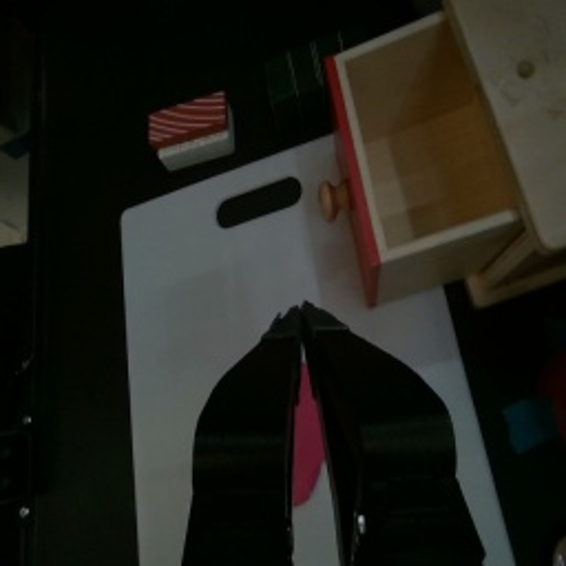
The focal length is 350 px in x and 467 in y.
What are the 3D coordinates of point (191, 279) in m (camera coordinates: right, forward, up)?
(-0.085, 0.322, 0.002)

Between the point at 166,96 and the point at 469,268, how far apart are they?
0.323 metres

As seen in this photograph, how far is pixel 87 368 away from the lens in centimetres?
32.2

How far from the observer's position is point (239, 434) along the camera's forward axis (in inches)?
2.85

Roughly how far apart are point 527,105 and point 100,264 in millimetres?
358

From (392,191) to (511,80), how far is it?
0.374ft

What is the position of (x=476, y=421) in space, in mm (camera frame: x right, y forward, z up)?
(145, 257, -77)

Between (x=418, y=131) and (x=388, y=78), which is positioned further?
(x=418, y=131)

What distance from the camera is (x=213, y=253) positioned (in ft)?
1.064

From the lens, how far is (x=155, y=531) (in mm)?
282

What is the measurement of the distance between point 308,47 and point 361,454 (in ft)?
1.002

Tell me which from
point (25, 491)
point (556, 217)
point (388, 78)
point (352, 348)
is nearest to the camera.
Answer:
point (352, 348)

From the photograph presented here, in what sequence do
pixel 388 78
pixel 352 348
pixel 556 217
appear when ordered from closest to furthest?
pixel 352 348 < pixel 556 217 < pixel 388 78

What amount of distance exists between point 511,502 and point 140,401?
0.978 ft

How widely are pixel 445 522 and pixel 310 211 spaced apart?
10.37 inches

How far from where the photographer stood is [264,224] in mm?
321

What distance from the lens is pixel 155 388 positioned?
1.007 ft

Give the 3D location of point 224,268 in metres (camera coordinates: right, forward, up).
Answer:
(-0.054, 0.319, 0.010)

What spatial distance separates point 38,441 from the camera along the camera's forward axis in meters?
0.316

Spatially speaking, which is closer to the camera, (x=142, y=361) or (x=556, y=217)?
(x=556, y=217)

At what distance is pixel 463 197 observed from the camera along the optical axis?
0.944ft

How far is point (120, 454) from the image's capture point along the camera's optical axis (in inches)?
11.80
